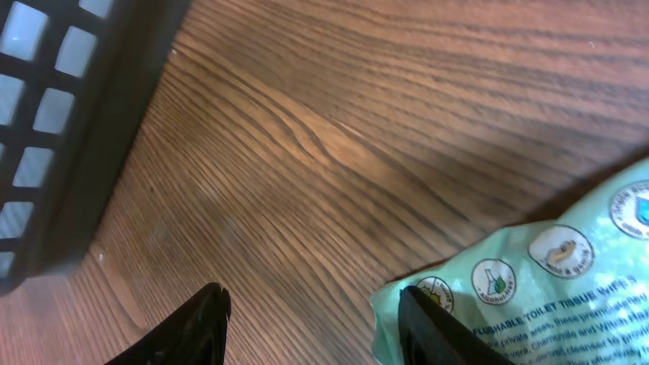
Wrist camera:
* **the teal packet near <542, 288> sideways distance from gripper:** 6.3 cm right.
